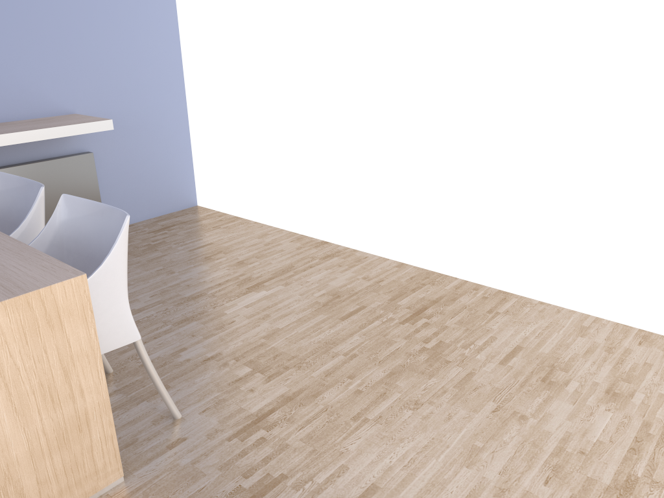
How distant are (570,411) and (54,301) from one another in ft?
5.84

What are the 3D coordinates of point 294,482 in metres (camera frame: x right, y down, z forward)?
(-0.12, 0.73, 1.81)

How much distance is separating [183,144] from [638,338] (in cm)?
339

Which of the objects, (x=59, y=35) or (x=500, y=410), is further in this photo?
(x=59, y=35)

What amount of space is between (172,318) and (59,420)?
126cm

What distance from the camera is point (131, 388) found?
231cm

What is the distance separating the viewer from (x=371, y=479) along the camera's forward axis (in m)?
1.82

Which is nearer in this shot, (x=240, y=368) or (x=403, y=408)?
(x=403, y=408)

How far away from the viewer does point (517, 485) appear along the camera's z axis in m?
1.78

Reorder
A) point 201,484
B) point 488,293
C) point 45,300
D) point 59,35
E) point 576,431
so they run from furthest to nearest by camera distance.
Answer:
point 59,35, point 488,293, point 576,431, point 201,484, point 45,300

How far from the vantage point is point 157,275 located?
11.0 feet

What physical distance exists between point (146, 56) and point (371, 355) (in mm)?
2839

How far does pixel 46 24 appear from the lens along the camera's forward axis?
354cm

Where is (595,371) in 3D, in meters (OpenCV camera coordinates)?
(1.08, 0.50, 2.36)

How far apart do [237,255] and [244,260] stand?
0.11m

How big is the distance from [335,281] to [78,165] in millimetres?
1929

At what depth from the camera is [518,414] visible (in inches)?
82.9

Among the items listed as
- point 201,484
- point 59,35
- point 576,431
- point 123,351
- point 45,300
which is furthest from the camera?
point 59,35

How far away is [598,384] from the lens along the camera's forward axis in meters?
2.27

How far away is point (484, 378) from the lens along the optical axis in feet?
7.63

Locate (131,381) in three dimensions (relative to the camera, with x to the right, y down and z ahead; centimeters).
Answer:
(-82, 54, 235)

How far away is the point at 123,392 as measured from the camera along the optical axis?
228 cm
